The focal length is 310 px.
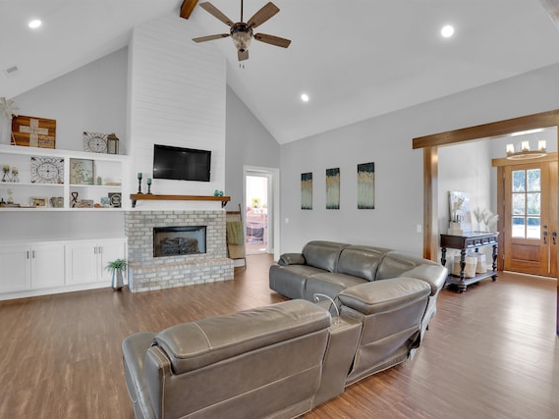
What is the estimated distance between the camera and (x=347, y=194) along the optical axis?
20.6 ft

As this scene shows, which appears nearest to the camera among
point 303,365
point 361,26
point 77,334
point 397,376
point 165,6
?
point 303,365

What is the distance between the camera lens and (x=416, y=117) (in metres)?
5.02

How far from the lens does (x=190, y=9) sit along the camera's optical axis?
213 inches

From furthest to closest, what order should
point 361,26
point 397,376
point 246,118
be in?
point 246,118, point 361,26, point 397,376

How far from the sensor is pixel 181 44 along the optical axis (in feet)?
19.0

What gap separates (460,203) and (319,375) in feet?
15.6

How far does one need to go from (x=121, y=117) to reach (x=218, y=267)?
3374mm

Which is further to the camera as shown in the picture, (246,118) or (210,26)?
(246,118)

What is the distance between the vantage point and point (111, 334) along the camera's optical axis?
3.39 metres

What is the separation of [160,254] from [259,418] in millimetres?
4524

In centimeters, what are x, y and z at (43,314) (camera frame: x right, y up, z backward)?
(-302, -135, -397)

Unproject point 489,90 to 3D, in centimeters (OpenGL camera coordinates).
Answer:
(285, 161, -409)

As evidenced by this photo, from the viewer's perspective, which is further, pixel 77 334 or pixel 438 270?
pixel 77 334

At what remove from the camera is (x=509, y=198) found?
6419mm

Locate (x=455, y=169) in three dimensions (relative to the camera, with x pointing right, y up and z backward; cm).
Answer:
(331, 76, -569)

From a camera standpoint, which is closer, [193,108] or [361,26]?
[361,26]

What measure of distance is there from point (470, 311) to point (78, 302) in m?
5.47

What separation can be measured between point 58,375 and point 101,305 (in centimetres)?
193

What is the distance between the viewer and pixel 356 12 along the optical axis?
410cm

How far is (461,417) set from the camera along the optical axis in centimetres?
199

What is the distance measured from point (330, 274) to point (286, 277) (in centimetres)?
70

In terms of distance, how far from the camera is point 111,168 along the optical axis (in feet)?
18.5
